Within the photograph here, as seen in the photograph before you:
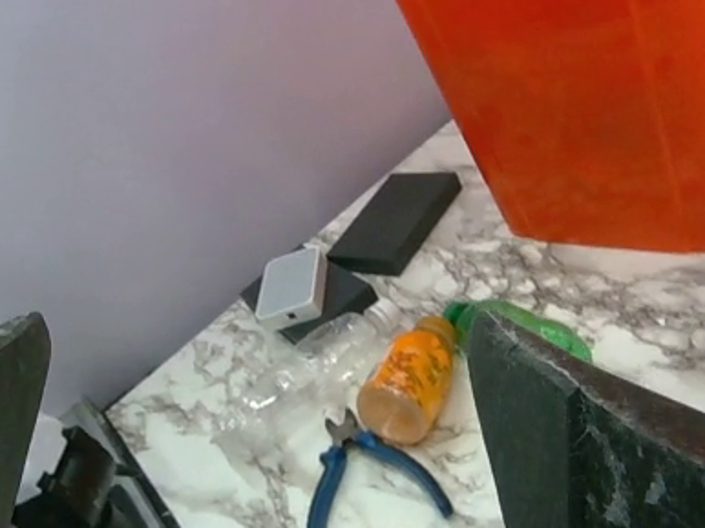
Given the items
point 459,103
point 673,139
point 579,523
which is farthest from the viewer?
point 459,103

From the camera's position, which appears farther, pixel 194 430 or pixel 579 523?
pixel 194 430

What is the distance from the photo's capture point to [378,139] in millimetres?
1027

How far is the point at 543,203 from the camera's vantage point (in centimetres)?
70.1

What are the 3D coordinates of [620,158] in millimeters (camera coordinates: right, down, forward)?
(220, -88, 611)

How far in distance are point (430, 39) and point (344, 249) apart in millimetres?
288

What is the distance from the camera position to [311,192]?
987 millimetres

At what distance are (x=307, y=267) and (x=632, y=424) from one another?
0.72m

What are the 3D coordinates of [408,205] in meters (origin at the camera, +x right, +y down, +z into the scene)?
(0.064, -0.070, 0.856)

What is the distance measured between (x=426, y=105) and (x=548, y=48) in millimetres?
499

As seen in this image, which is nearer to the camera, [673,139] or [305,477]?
[673,139]

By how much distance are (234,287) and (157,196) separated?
16.9 cm

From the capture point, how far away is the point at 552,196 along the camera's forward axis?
0.69 m

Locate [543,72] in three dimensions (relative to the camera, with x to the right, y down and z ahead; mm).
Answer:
(153, -155, 588)

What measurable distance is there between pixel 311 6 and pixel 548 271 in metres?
0.47

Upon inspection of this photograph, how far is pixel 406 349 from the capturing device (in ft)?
2.00

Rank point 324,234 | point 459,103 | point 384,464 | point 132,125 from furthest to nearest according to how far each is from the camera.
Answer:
point 324,234 > point 132,125 > point 459,103 > point 384,464

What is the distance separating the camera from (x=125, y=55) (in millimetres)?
796

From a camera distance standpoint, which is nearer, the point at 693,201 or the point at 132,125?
the point at 693,201

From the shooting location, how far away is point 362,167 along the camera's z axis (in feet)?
3.36

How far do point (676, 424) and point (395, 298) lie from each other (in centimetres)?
68.7

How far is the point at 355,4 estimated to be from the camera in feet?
3.11

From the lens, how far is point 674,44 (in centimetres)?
51.4
